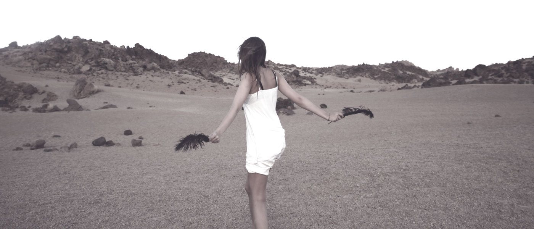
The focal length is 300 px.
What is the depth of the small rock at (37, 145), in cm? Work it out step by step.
Edges: (31, 145), (45, 143)
True span: about 28.9 cm
Span in pixels = sqrt((45 - 31)^2 + (145 - 143)^2) = 14 px
Distance from the camera = focal length * true span / span in pixels = 300 * 28.9 / 14 = 619.3 cm
